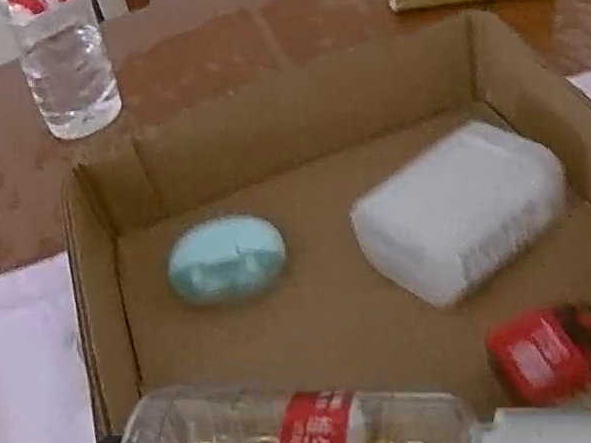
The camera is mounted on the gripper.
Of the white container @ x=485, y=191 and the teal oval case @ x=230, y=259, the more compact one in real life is the teal oval case.
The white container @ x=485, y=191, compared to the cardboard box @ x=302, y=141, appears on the right side in the image.
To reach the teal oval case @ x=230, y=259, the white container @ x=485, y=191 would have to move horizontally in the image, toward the left.
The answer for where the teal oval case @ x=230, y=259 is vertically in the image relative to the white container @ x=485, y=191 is down.
